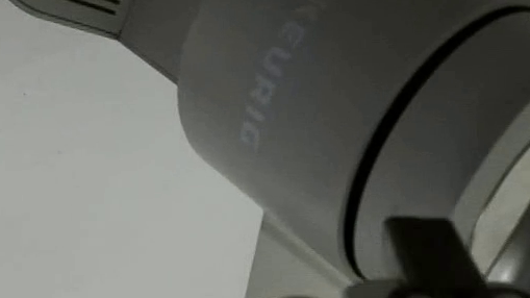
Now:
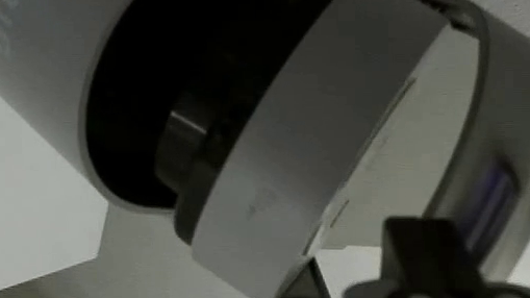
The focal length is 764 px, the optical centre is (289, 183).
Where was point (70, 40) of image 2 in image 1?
[331, 134]
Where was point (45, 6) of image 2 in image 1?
[301, 102]
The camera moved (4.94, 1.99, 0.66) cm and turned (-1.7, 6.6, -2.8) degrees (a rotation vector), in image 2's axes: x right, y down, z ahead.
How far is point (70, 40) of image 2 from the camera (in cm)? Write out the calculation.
In image 1: (331, 134)
Lens distortion: small
Without the rotation = (331, 134) rotated by (1.7, -6.6, 2.8) degrees = (246, 111)
Shift in x = 246 - 70 = 176 px
Pixels from centre = 246 - 289 = -43 px
Depth = (focal length · move right - pixels from centre · move ahead) / shift = (764 · 4.94 - (-43) · 0.66) / 176 = (3774.16 - (-28.38)) / 176 = 3802.54 / 176 = 21.6 cm
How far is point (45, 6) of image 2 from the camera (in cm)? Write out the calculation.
In image 1: (301, 102)
Lens distortion: small
Without the rotation = (301, 102) rotated by (1.7, -6.6, 2.8) degrees = (217, 77)
Shift in x = 217 - 45 = 172 px
Pixels from centre = 217 - 289 = -72 px
Depth = (focal length · move right - pixels from centre · move ahead) / shift = (764 · 4.94 - (-72) · 0.66) / 172 = (3774.16 - (-47.52)) / 172 = 3821.68 / 172 = 22.2 cm
